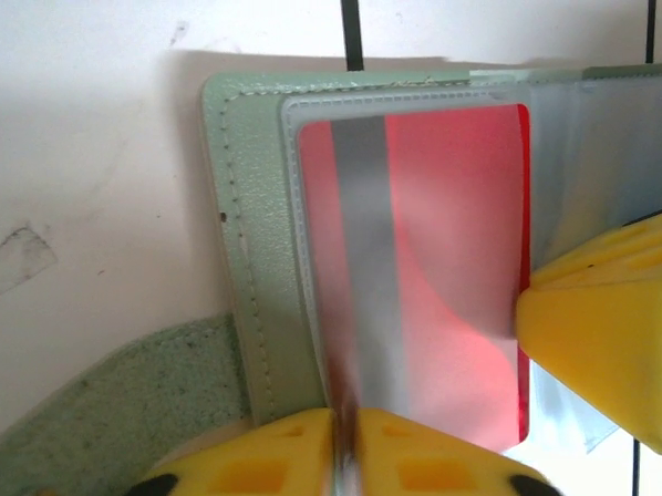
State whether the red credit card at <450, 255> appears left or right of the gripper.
right
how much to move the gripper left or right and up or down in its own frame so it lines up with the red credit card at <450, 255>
right 0.024 m, then up 0.031 m
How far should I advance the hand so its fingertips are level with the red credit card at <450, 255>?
0.020 m
